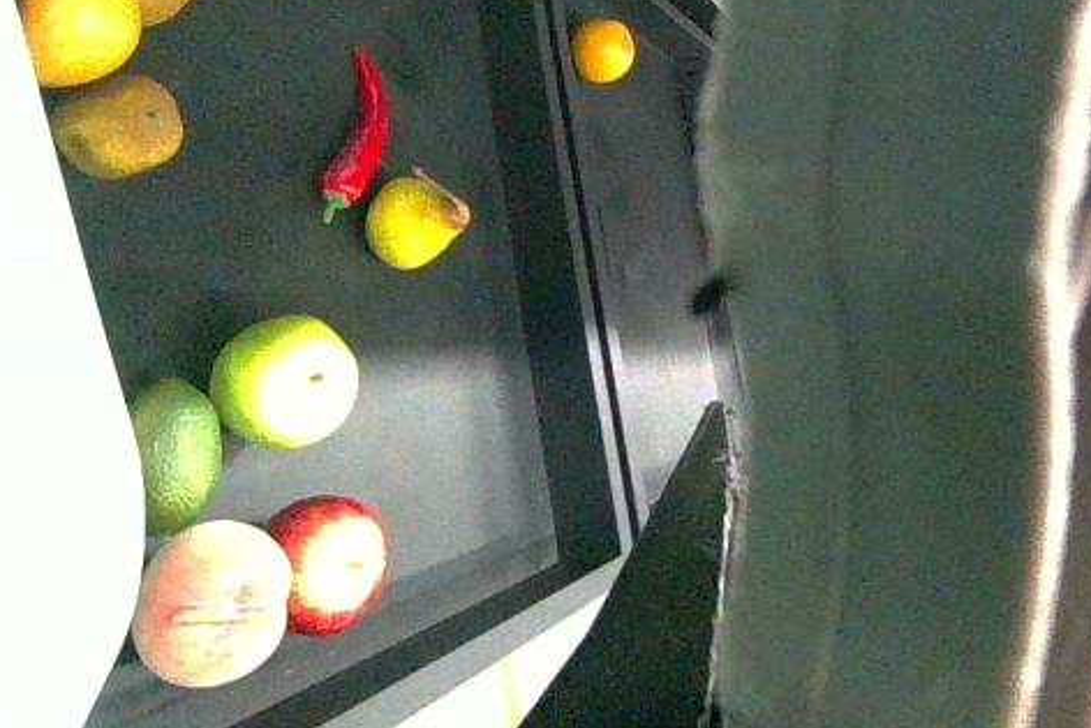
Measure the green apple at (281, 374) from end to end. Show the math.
True size ≈ 7.6 cm
Opposite edges: (256, 324), (314, 440)
Size in pixels = √((314 - 256)² + (440 - 324)²) = 130 px
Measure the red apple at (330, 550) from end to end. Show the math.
True size ≈ 7.3 cm
Opposite edges: (318, 498), (347, 624)
Size in pixels = √((347 - 318)² + (624 - 498)²) = 129 px
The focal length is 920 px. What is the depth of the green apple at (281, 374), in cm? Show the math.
Distance = focal length × true size / size in pixels = 920 × 7.6 / 130 = 53.8 cm
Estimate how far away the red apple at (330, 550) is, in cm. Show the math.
Distance = focal length × true size / size in pixels = 920 × 7.3 / 129 = 52.1 cm
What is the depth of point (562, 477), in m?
0.84
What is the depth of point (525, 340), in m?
0.86
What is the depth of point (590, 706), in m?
0.06
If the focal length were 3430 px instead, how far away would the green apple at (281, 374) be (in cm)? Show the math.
Distance = focal length × true size / size in pixels = 3430 × 7.6 / 130 = 200.5 cm
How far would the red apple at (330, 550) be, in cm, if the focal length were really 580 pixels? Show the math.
Distance = focal length × true size / size in pixels = 580 × 7.3 / 129 = 32.8 cm
